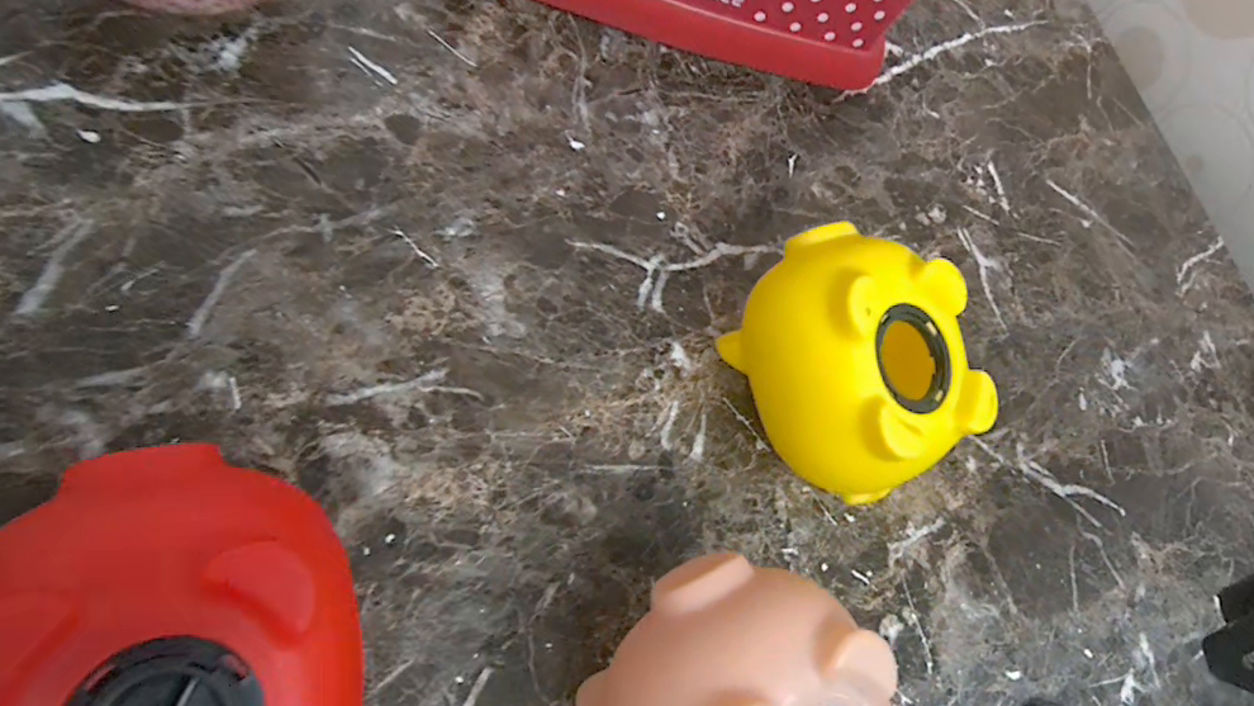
Before the grasp: does the yellow piggy bank near x=873, y=393 fit within a 48 mm grip aperture?
no

